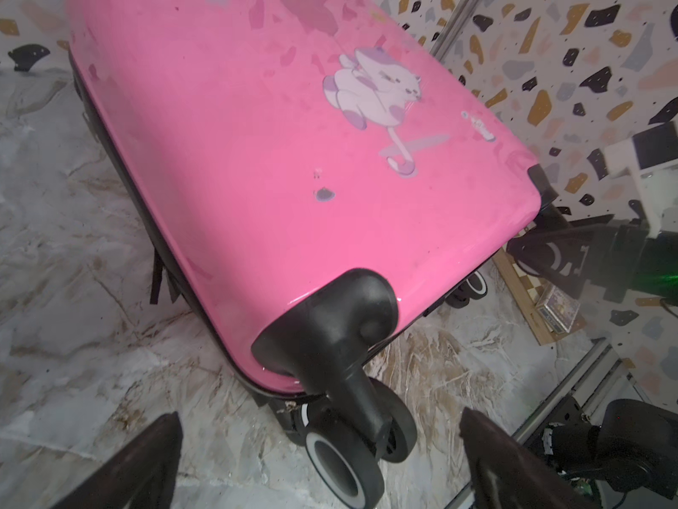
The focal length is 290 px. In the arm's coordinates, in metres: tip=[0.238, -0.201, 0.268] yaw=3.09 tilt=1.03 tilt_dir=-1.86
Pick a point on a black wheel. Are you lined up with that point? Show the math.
Black wheel: at (401, 442)
Going straight down, the gripper lands at: (236, 434)
Offset right in the image ≈ 0.072 m
Offset up in the image ≈ -0.006 m
Image right, in the arm's axes = (cos(yaw), sin(yaw)) = (cos(3.09), sin(3.09)) = (-0.999, 0.052)
Image up, in the arm's axes = (-sin(yaw), cos(yaw)) = (-0.052, -0.999)
Move = offset right × image right + offset up × image up = 0.072 × (-0.999, 0.052) + (-0.006) × (-0.052, -0.999) = (-0.072, 0.010) m
New position = tip + move = (0.238, -0.201) + (-0.072, 0.010) = (0.166, -0.191) m
Distance to move = √((-0.072)² + 0.010²) = 0.073 m
Lined up (within 0.02 m)? 0.073 ≥ 0.02, so no
